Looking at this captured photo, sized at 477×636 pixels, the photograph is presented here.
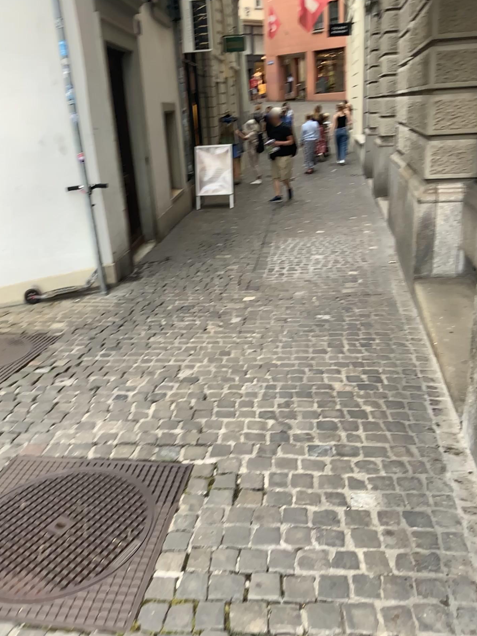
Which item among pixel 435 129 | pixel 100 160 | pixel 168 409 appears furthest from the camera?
pixel 100 160

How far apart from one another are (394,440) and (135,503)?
1.13m

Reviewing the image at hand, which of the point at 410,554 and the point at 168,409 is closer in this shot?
the point at 410,554

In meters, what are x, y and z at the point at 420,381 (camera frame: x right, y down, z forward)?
(0.98, 0.34, 2.93)

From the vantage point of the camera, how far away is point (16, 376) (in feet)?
10.7

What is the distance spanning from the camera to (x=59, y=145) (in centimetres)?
456

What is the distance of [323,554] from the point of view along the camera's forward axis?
1.74 m

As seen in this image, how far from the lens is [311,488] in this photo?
6.81 ft

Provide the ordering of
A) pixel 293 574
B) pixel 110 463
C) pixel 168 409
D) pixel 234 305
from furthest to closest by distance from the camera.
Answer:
pixel 234 305, pixel 168 409, pixel 110 463, pixel 293 574

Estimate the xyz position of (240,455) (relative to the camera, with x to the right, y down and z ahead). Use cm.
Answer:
(1, 59, 232)

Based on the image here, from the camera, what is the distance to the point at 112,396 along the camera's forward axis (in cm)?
293

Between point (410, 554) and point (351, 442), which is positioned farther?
point (351, 442)

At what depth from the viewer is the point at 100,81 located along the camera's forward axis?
478 centimetres

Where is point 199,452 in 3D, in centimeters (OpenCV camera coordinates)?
(-17, 58, 235)

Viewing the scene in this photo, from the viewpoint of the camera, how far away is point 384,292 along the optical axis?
14.9 ft

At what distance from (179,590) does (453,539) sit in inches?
35.5

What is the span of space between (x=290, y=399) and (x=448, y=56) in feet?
8.90

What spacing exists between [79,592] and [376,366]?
2.04 meters

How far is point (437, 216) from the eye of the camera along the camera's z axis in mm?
4075

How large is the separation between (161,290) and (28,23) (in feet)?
7.73

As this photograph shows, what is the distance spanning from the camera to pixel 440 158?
12.9 feet

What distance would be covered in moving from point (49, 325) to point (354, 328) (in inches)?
89.2

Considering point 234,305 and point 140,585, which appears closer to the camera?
point 140,585
